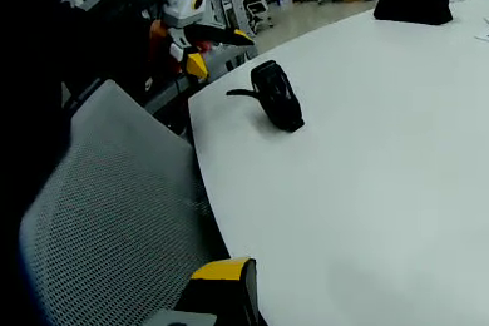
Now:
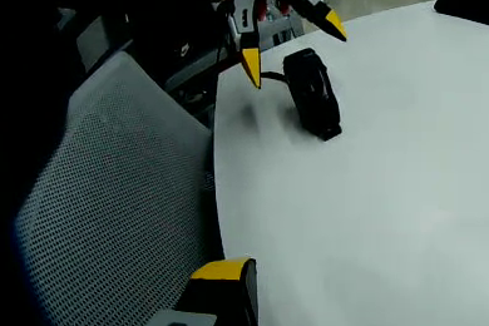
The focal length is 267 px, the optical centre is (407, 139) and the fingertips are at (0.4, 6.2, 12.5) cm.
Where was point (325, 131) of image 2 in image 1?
[291, 125]
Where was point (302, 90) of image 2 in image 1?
[269, 95]
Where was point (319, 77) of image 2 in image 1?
[281, 81]
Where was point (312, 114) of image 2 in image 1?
[278, 113]
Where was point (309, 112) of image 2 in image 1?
[277, 111]
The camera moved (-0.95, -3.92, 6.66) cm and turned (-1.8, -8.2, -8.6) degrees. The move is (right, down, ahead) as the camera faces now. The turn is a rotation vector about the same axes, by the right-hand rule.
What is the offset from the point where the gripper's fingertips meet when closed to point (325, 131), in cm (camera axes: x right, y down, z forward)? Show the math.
In image 1: (291, 125)
Lens distortion: too large to triangulate
Depth ≈ 28.9 cm
Right of the camera ≈ -9.1 cm
Down from the camera ≈ -0.9 cm
Offset = (right, down, depth) − fingertips = (-9.1, -0.9, 28.9) − (0.4, 6.2, 12.5) = (-9.5, -7.1, 16.4) cm
Between the fingers? no
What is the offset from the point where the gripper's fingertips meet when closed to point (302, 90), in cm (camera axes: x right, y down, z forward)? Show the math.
In image 1: (269, 95)
Lens distortion: too large to triangulate
Depth ≈ 27.5 cm
Right of the camera ≈ -11.5 cm
Down from the camera ≈ -5.4 cm
Offset = (right, down, depth) − fingertips = (-11.5, -5.4, 27.5) − (0.4, 6.2, 12.5) = (-11.9, -11.6, 15.0) cm
Between the fingers? no
